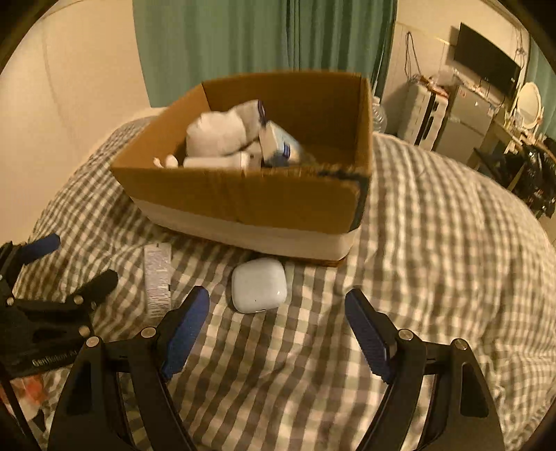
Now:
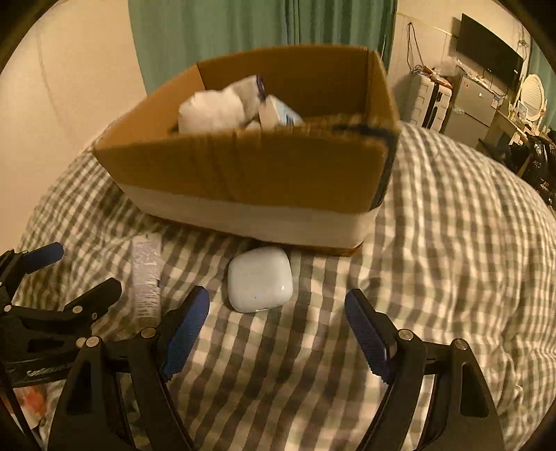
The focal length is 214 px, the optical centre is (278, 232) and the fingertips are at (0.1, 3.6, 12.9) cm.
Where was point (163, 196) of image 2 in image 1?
[174, 212]
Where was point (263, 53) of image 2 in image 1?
[264, 77]
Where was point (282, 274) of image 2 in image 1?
[278, 281]
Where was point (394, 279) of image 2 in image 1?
[374, 286]
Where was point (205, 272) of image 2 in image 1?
[211, 279]
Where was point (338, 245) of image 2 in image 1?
[325, 257]
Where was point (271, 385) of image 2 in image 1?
[268, 375]
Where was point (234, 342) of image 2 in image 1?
[236, 338]
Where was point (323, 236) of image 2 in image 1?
[311, 251]
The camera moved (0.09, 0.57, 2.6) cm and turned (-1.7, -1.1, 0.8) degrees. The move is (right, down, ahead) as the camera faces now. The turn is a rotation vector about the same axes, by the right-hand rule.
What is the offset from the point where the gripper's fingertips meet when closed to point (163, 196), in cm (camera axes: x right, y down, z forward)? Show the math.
In image 1: (174, 212)
Lens distortion: too large to triangulate
Depth by eye ≈ 12.8 cm
Right of the camera ≈ -7.7 cm
Down from the camera ≈ -2.4 cm
Offset = (right, down, depth) - fingertips = (-7.7, -2.4, 12.8) - (0.1, 3.6, 12.9) = (-7.8, -6.0, -0.1) cm
Between the fingers? no
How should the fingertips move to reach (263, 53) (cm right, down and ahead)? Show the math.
In image 1: (264, 77)
Lens distortion: too large to triangulate
Depth by eye ≈ 17.3 cm
Right of the camera ≈ -1.6 cm
Down from the camera ≈ -19.5 cm
Offset = (right, down, depth) - fingertips = (-1.6, -19.5, 17.3) - (0.1, 3.6, 12.9) = (-1.7, -23.1, 4.4) cm
Between the fingers? no
